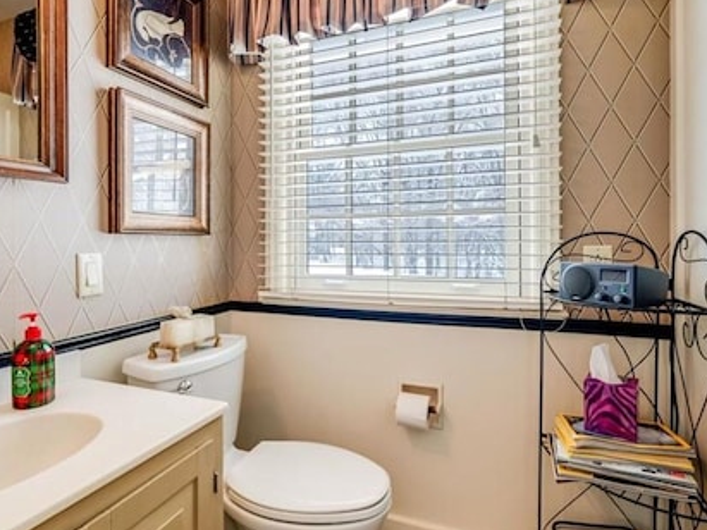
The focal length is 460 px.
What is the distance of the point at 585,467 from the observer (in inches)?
48.2

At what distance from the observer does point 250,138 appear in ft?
5.95

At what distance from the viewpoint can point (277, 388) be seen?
180cm

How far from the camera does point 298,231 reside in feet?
5.85

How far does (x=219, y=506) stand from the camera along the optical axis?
3.36ft

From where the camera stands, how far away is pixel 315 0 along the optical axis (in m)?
1.61

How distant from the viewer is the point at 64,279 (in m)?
1.16

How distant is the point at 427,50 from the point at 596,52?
0.53 meters

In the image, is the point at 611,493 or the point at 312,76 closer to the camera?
the point at 611,493

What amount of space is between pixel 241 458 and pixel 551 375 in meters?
0.99

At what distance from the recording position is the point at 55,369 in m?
1.10

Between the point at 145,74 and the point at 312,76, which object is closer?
the point at 145,74

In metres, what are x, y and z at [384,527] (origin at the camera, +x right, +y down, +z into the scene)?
(0.10, 0.91, 1.67)

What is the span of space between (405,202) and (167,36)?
0.98 m

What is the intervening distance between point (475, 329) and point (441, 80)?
0.85m

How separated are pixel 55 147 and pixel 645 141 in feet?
5.37

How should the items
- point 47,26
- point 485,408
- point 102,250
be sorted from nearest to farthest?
point 47,26, point 102,250, point 485,408

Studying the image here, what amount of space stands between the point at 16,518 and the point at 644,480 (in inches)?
50.3

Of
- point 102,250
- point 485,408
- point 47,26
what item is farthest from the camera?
point 485,408

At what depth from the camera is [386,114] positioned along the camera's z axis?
1.64 meters

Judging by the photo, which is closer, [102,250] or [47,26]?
[47,26]

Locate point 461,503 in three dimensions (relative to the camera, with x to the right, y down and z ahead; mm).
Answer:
(352, 786, 1594)

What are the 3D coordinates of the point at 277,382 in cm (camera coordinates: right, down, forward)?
(-30, 45, 180)
